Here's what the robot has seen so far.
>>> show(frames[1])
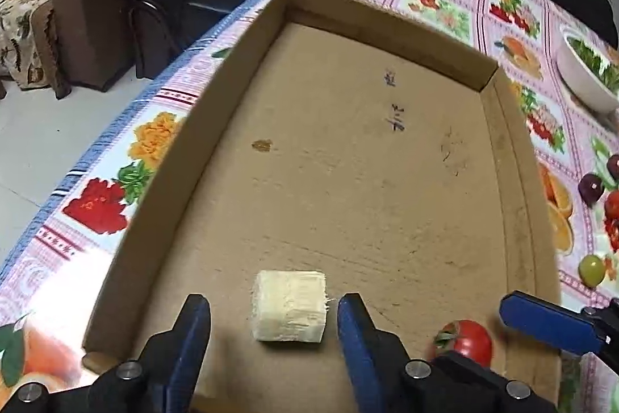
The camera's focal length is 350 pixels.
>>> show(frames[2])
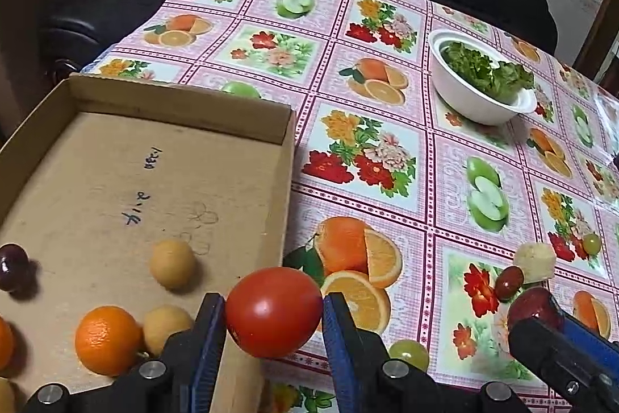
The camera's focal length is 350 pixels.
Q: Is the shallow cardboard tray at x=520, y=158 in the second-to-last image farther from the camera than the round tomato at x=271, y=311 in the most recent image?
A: yep
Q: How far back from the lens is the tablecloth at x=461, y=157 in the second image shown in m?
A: around 0.300 m
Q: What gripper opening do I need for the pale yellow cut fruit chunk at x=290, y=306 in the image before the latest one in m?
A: around 0.028 m
